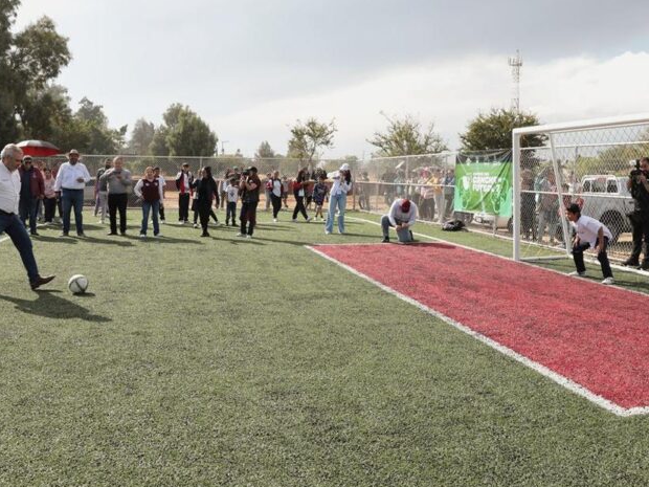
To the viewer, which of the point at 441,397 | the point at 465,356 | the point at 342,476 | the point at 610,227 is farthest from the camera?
the point at 610,227

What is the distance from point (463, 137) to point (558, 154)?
32.2 meters

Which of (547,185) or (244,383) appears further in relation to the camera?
(547,185)

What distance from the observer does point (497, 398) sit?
455 centimetres

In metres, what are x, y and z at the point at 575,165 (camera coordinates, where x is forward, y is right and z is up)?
(12.14, 5.12, 1.58)

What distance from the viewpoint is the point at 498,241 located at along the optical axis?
15.2 metres

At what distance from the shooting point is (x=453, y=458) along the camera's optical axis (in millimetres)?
3579

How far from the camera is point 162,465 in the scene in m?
3.51

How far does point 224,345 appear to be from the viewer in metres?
5.89

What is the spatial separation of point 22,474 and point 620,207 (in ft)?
42.7

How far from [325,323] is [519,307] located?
8.77 feet

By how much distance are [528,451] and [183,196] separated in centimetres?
1702

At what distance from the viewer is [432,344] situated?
6.00 m

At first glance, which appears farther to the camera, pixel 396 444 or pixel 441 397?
pixel 441 397

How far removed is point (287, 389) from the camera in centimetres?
472

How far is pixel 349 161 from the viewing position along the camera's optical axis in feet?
105

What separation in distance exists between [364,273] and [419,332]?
375 centimetres

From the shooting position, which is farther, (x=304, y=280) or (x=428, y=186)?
(x=428, y=186)

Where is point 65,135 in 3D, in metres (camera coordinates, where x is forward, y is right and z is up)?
(48.94, -20.63, 8.61)

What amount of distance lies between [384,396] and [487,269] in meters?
6.64

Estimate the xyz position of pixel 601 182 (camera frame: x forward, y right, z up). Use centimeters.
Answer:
(1317, 614, 134)

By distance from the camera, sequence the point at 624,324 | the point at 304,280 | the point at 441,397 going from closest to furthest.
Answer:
the point at 441,397 → the point at 624,324 → the point at 304,280

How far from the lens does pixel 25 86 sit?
140 feet
